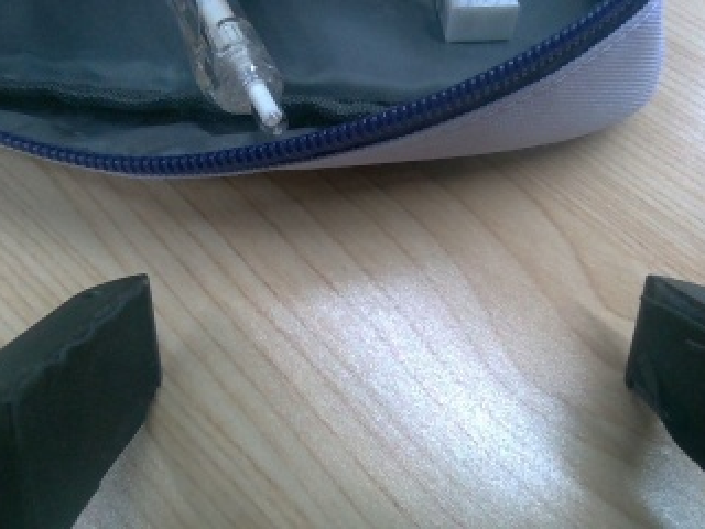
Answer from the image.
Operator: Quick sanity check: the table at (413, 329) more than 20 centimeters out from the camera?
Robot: nope
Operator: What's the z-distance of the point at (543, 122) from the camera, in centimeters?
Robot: 10.3 centimeters
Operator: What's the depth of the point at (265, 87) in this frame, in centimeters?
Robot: 9.9 centimeters
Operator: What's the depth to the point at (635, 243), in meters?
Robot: 0.110 meters
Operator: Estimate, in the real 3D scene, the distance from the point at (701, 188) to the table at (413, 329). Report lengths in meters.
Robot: 0.081 meters
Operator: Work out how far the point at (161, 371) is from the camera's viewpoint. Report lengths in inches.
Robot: 3.8 inches
